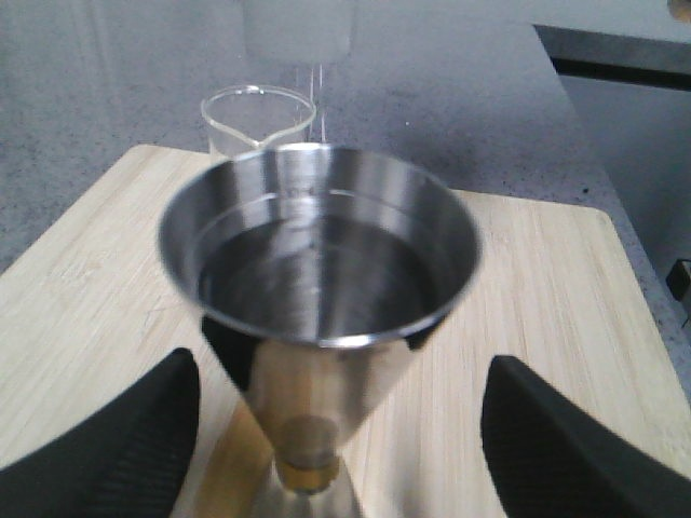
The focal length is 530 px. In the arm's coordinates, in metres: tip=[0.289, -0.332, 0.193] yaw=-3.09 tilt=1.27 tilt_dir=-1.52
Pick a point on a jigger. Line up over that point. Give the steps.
Jigger: at (320, 259)
Spot straight below the gripper: (344, 388)
Gap right in the picture ≈ -0.005 m
Gap up in the picture ≈ 0.010 m
Picture right, in the arm's axes = (cos(yaw), sin(yaw)) = (cos(-3.09), sin(-3.09)) = (-0.999, -0.052)
Picture up, in the arm's axes = (-sin(yaw), cos(yaw)) = (0.052, -0.999)
Move = gap right × picture right + gap up × picture up = -0.005 × (-0.999, -0.052) + 0.010 × (0.052, -0.999) = (0.006, -0.010) m
Target = tip + move = (0.289, -0.332) + (0.006, -0.010) = (0.295, -0.342) m
Distance to move = √(0.006² + (-0.010)²) = 0.012 m
Lined up to begin with (within 0.02 m)? 0.012 < 0.02, so yes
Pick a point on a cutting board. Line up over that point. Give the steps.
Cutting board: at (92, 312)
Spot straight below the gripper: (344, 388)
Gap right in the picture ≈ -0.097 m
Gap up in the picture ≈ 0.078 m
Picture right, in the arm's axes = (cos(yaw), sin(yaw)) = (cos(-3.09), sin(-3.09)) = (-0.999, -0.052)
Picture up, in the arm's axes = (-sin(yaw), cos(yaw)) = (0.052, -0.999)
Move = gap right × picture right + gap up × picture up = -0.097 × (-0.999, -0.052) + 0.078 × (0.052, -0.999) = (0.101, -0.073) m
Target = tip + move = (0.289, -0.332) + (0.101, -0.073) = (0.390, -0.405) m
Distance to move = √(0.101² + (-0.073)²) = 0.125 m
Lined up to begin with (within 0.02 m)? 0.125 ≥ 0.02, so no
